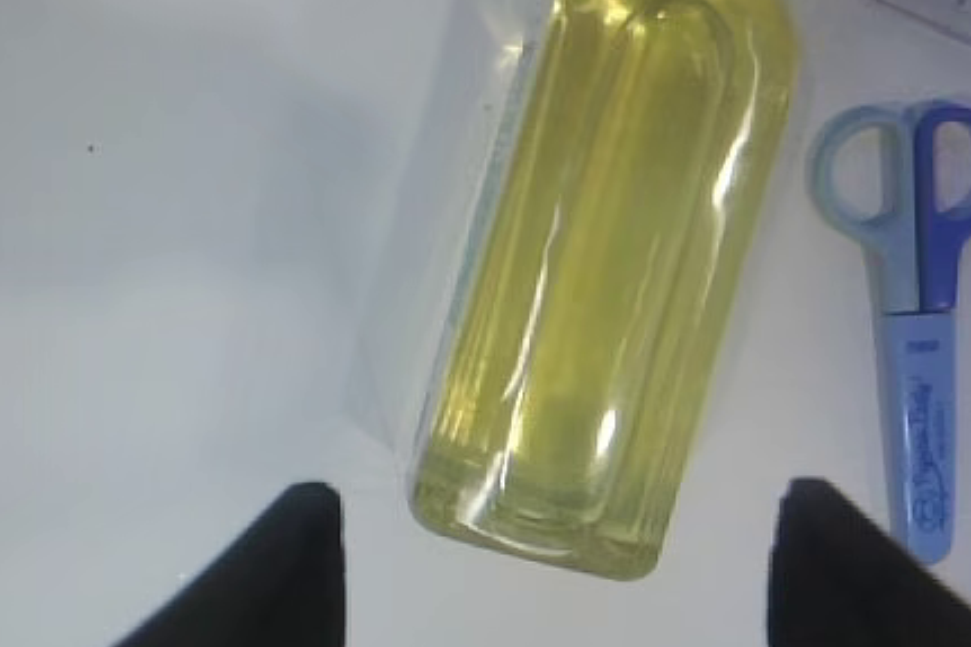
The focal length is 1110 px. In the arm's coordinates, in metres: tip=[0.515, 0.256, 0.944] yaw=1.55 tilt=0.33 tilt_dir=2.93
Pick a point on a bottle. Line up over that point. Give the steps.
Bottle: at (564, 413)
Going straight down, the gripper lands at: (513, 391)
Gap right in the image: about 0.011 m
Gap up in the image: about -0.005 m
Image right, in the arm's axes = (cos(yaw), sin(yaw)) = (cos(1.55), sin(1.55)) = (0.021, 1.000)
Image up, in the arm's axes = (-sin(yaw), cos(yaw)) = (-1.000, 0.021)
Move = gap right * image right + gap up * image up = 0.011 * (0.021, 1.000) + (-0.005) * (-1.000, 0.021) = (0.005, 0.011) m
Target = tip + move = (0.515, 0.256) + (0.005, 0.011) = (0.520, 0.267) m
Length of the move = sqrt(0.005^2 + 0.011^2) = 0.012 m
Lined up before moving (within 0.02 m)? 0.012 < 0.02, so yes
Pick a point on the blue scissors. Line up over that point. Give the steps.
Blue scissors: at (913, 240)
Going straight down, the gripper lands at: (513, 391)
Gap right in the image: about 0.108 m
Gap up in the image: about 0.032 m
Image right, in the arm's axes = (cos(yaw), sin(yaw)) = (cos(1.55), sin(1.55)) = (0.021, 1.000)
Image up, in the arm's axes = (-sin(yaw), cos(yaw)) = (-1.000, 0.021)
Move = gap right * image right + gap up * image up = 0.108 * (0.021, 1.000) + 0.032 * (-1.000, 0.021) = (-0.030, 0.109) m
Target = tip + move = (0.515, 0.256) + (-0.030, 0.109) = (0.485, 0.365) m
Length of the move = sqrt((-0.030)^2 + 0.109^2) = 0.113 m
Lined up before moving (within 0.02 m)? 0.113 >= 0.02, so no
